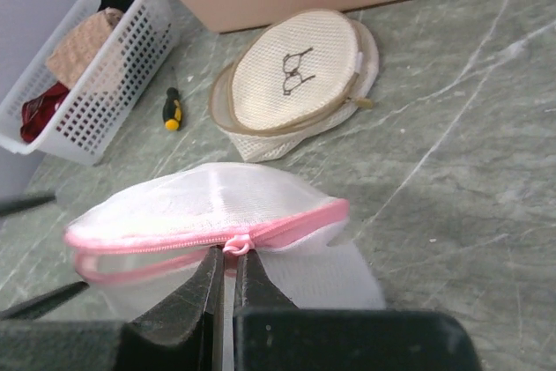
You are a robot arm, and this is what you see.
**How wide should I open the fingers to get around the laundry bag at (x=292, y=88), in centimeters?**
18.1 centimeters

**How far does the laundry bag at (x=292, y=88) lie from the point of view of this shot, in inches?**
16.0 inches

